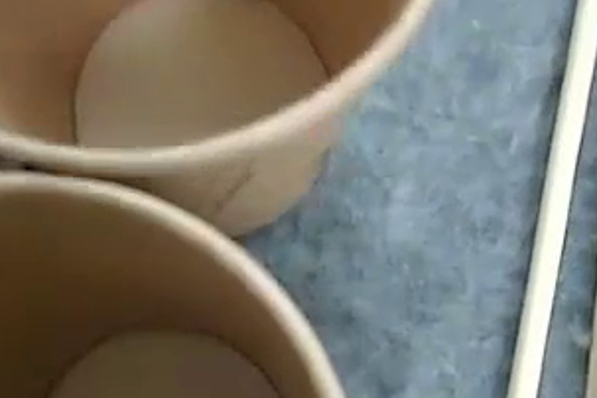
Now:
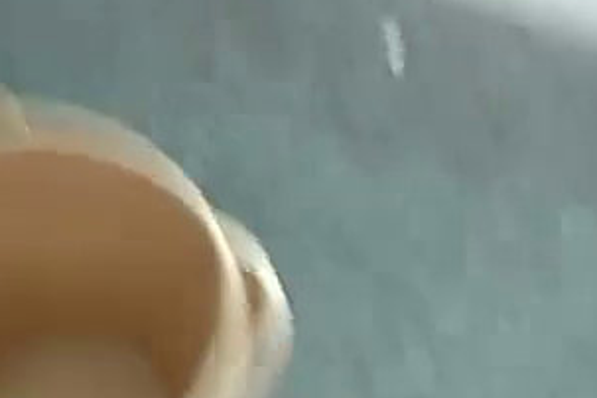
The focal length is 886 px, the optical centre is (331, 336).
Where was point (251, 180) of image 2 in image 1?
out of view
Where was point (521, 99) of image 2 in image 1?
out of view
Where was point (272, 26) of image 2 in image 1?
out of view
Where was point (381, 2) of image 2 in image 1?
out of view
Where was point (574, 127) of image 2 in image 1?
out of view
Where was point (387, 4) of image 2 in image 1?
out of view
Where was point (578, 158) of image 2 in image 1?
out of view
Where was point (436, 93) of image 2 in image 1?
out of view
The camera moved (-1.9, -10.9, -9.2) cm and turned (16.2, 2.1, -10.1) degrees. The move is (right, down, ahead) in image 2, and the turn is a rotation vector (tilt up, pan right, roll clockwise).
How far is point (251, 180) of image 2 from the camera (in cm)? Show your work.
Same point in image 1: out of view, so can't triangulate
Depth ≈ 35.7 cm
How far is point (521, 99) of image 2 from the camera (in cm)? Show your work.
Same point in image 1: out of view, so can't triangulate
Depth ≈ 37.6 cm
